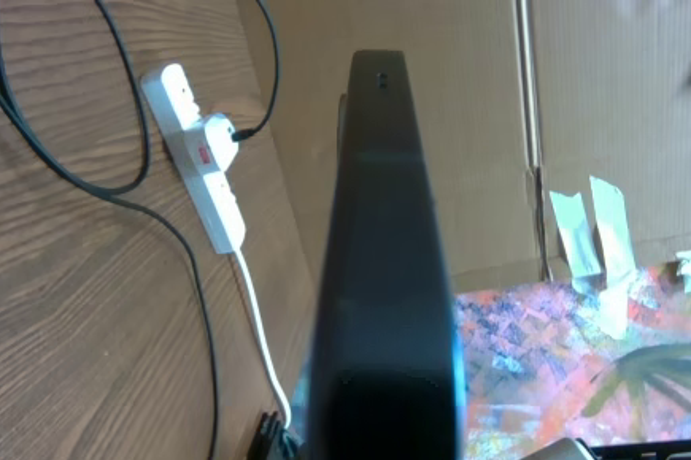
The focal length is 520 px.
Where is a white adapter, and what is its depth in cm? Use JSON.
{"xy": [197, 135], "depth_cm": 51.0}
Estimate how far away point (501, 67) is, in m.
0.829
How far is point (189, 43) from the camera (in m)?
0.625
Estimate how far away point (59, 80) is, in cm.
38.0
